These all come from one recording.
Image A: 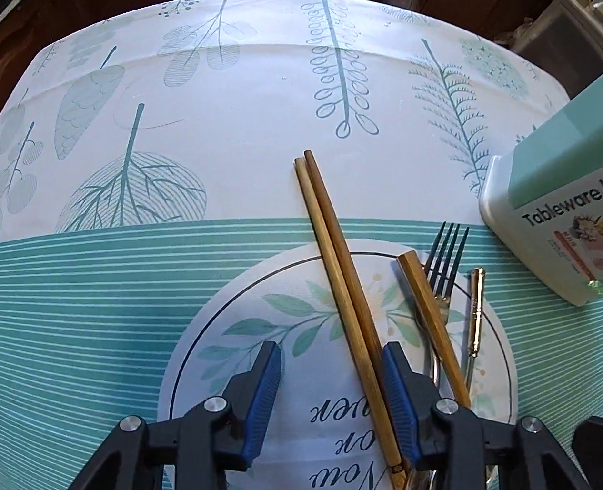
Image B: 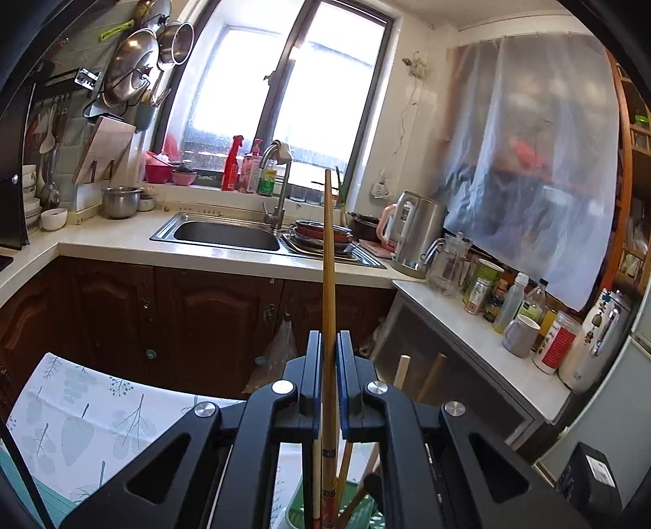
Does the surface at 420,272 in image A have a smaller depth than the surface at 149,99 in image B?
yes
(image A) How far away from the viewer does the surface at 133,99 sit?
15.4 centimeters
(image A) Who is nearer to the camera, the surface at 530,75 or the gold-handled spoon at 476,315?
the gold-handled spoon at 476,315
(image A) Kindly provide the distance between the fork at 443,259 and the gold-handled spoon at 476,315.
3.6 centimeters
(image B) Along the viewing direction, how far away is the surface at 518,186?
66.6 centimeters
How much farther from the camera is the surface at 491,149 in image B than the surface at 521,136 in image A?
58.8 centimeters
